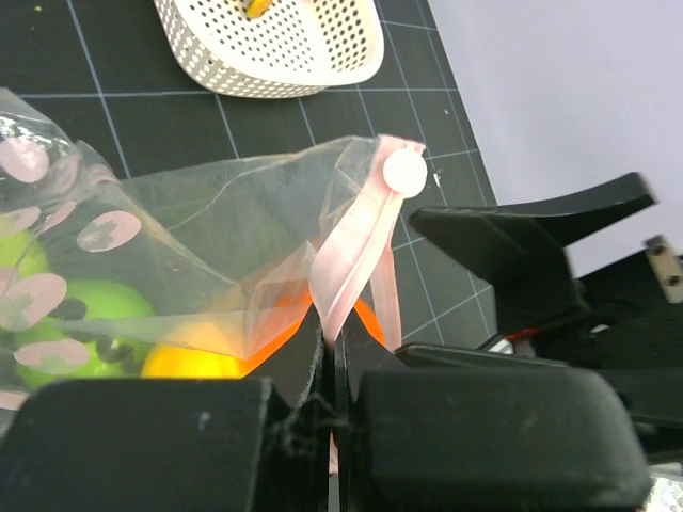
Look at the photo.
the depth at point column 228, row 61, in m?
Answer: Its depth is about 0.347 m.
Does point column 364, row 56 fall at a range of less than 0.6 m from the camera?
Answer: Yes
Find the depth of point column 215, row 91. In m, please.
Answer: Roughly 0.414 m.
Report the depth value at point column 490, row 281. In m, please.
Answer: The camera is 0.262 m from point column 490, row 281.
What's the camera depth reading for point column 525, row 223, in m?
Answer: About 0.228 m from the camera.
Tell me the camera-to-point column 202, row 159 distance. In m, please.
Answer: 0.406 m from the camera.
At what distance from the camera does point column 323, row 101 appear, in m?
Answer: Estimated at 0.517 m.
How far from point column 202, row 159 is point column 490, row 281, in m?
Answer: Just about 0.292 m.
